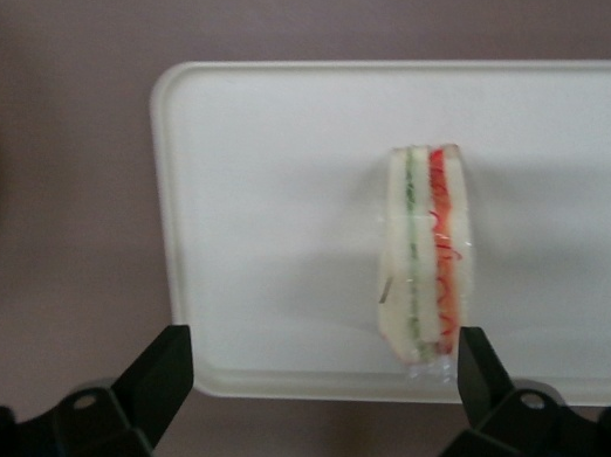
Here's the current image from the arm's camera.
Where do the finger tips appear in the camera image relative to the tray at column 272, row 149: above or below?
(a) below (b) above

a

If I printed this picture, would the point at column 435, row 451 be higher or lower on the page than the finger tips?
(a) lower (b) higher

a

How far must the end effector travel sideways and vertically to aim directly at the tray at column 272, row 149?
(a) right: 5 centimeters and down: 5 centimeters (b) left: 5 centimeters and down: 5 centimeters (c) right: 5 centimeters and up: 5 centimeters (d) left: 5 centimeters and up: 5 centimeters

d

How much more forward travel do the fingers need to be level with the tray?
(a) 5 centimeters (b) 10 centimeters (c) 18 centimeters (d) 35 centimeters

c

